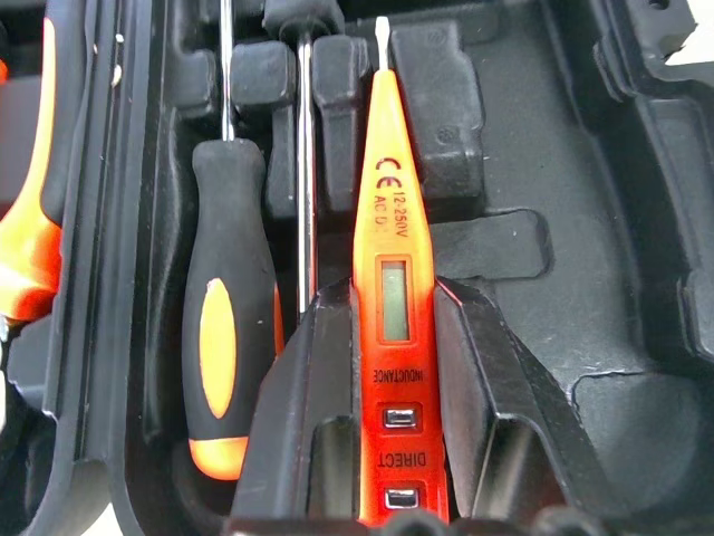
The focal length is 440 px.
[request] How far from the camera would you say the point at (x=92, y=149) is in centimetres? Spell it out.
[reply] twelve centimetres
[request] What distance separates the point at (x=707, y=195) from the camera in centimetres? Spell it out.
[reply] ten centimetres
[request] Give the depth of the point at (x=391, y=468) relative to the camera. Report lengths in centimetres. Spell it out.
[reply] nine centimetres
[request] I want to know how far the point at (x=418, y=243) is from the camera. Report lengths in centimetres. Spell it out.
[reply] ten centimetres
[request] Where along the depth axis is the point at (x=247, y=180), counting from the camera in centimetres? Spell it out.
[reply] eleven centimetres
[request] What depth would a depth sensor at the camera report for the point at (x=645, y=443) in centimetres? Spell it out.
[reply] ten centimetres
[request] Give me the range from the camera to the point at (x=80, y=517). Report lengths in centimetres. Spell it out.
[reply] ten centimetres
